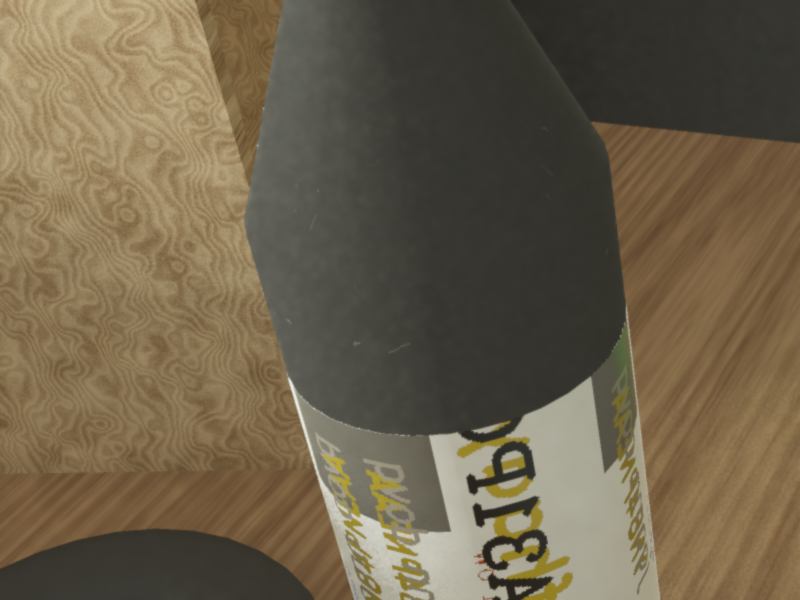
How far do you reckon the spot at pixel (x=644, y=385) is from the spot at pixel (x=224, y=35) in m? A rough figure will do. about 0.34 m
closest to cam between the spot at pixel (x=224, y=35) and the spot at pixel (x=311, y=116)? the spot at pixel (x=311, y=116)
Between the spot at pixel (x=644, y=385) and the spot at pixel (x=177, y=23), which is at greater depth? the spot at pixel (x=644, y=385)
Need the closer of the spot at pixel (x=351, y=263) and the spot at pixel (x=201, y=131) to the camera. the spot at pixel (x=351, y=263)
